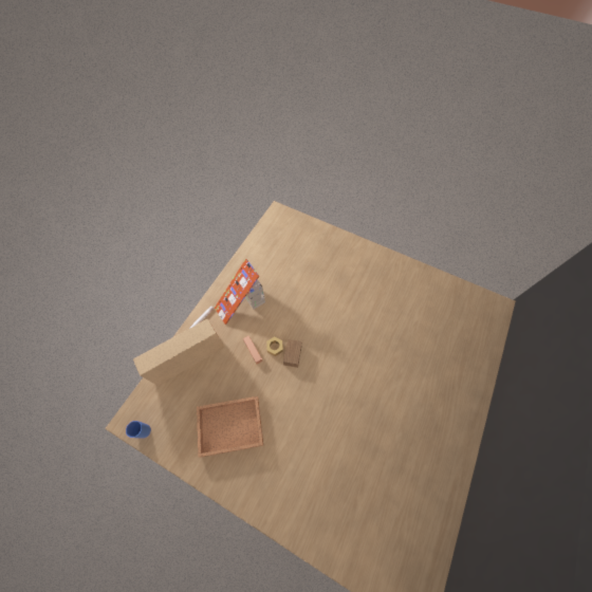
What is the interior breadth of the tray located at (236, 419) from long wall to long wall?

9 cm

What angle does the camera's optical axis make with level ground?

63 degrees

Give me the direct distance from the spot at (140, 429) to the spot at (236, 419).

21 cm

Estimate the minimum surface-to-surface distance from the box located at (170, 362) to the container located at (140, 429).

8 cm

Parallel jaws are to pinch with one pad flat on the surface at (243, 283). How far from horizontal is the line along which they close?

41 degrees

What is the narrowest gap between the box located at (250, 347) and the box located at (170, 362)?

5 cm

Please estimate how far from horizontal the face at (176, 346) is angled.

0 degrees

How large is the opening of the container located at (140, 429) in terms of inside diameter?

3 cm

